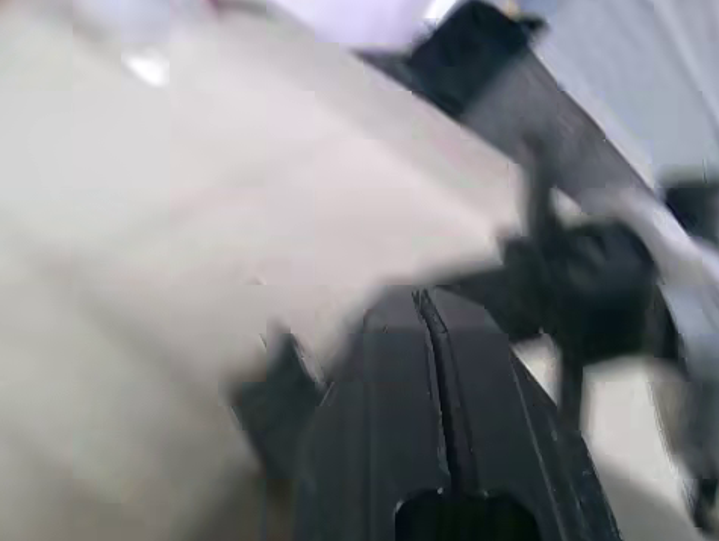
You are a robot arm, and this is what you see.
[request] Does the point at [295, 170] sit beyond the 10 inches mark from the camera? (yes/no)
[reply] Yes
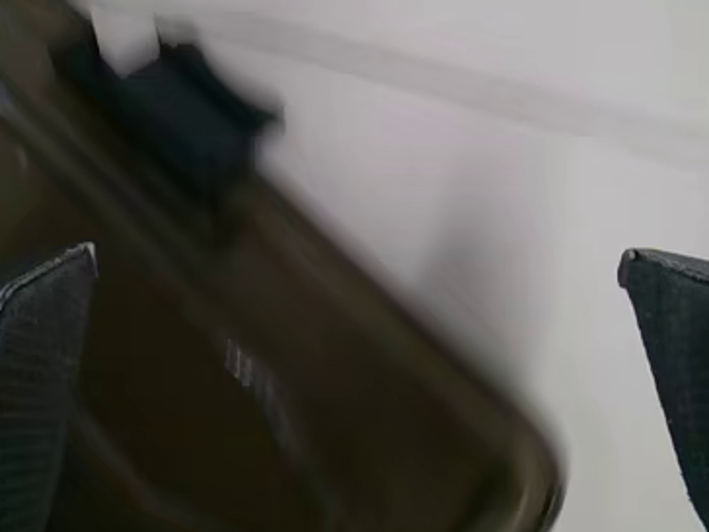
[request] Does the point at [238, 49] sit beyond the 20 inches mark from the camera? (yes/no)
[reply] No
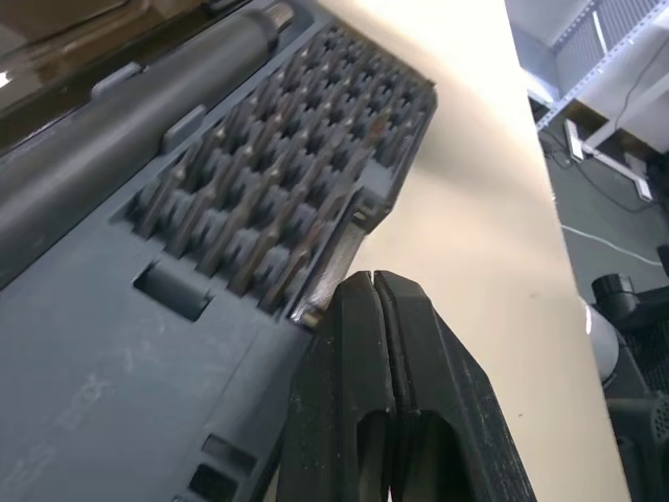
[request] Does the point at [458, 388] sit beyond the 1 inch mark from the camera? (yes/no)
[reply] Yes
